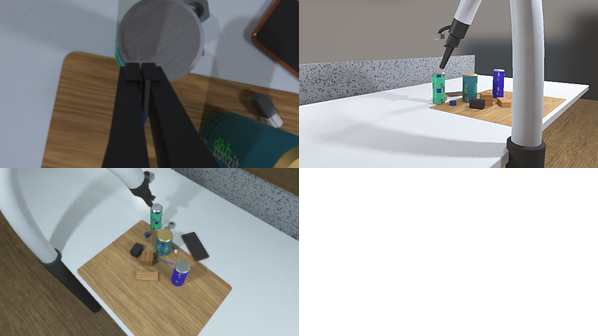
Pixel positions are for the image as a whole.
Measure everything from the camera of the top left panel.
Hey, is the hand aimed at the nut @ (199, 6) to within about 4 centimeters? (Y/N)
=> N.
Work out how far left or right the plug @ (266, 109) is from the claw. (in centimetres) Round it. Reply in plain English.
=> My estimate is 16 centimeters to the right.
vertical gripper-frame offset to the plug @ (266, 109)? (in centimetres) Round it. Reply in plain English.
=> Jog 10 centimeters down.
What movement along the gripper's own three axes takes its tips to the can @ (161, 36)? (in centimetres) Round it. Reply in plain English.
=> I'd say 1 centimeter to the right, 1 centimeter up and 3 centimeters forward.
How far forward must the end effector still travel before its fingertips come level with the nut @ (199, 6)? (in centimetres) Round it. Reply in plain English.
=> 17 centimeters along the approach axis.
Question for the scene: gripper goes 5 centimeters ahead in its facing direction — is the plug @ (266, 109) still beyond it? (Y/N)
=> Y.
